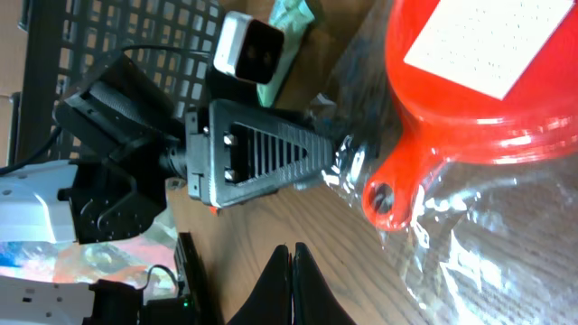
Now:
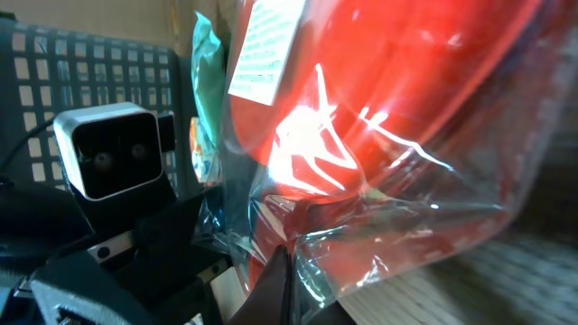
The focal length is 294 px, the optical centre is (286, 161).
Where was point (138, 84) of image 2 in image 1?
[184, 29]
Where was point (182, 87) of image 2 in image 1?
hidden
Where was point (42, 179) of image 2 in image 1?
[66, 94]
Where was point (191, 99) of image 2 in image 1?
hidden
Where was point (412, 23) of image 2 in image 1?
out of view
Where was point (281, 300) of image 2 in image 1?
on the gripper
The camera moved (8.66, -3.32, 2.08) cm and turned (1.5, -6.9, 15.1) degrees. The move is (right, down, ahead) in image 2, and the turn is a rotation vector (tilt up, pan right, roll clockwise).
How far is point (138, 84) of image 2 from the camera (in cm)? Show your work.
In image 1: (184, 29)
Lens distortion: small
Without the rotation = (184, 29) rotated by (-1.5, 6.9, -15.1) degrees = (195, 68)
Shift in x = 195 - 138 = 57 px
Pixels from centre = 195 - 286 = -91 px
Depth = (focal length × move right - pixels from centre × move ahead) / shift = (294 × 8.66 - (-91) × 2.08) / 57 = (2546.04 - (-189.28)) / 57 = 2735.32 / 57 = 48.0 cm
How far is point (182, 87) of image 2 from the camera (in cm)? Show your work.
In image 1: hidden, so can't triangulate
Depth by eye ≈ 51.2 cm
